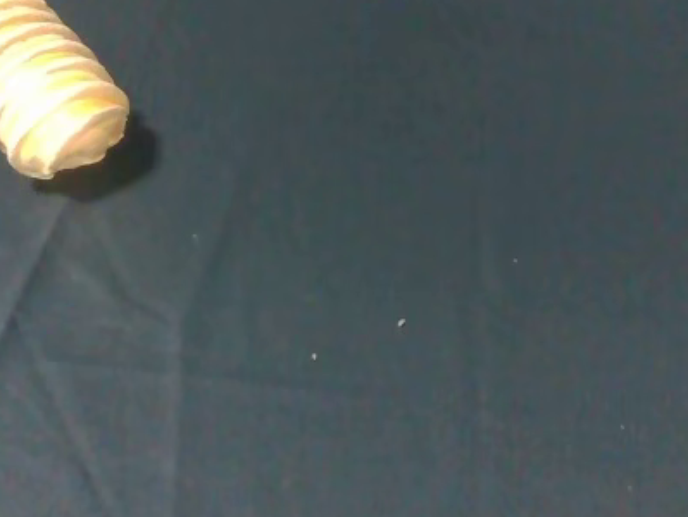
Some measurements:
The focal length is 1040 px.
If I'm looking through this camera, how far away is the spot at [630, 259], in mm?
About 463 mm from the camera.
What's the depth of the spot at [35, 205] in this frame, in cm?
50 cm or so.
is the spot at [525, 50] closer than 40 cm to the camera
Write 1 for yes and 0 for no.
0
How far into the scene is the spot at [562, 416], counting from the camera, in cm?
Close to 41 cm.
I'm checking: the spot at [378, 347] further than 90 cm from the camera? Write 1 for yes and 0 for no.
0
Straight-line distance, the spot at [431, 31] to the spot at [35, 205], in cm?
roughly 23 cm
